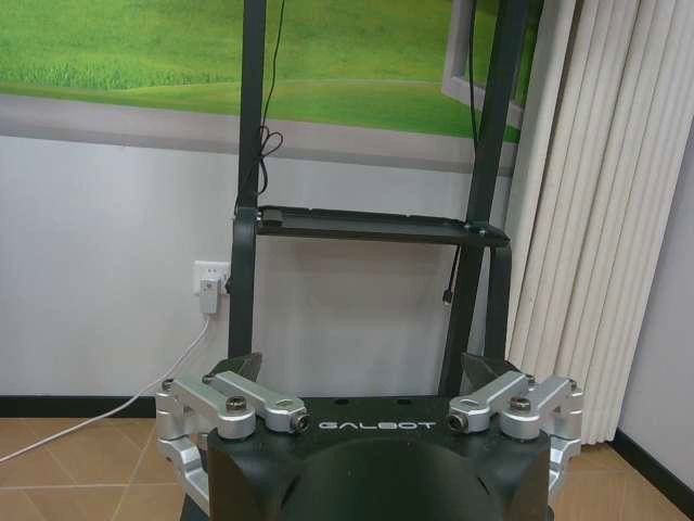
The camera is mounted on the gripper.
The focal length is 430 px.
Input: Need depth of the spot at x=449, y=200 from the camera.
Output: The depth is 1054 millimeters.
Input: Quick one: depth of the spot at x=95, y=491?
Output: Roughly 860 millimeters.
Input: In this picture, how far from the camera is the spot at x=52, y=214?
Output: Maybe 942 millimeters.
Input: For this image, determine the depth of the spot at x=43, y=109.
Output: The camera is 885 millimeters from the spot at x=43, y=109.
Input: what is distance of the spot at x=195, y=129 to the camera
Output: Looks like 935 millimeters.
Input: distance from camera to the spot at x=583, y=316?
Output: I'd say 1015 millimeters.
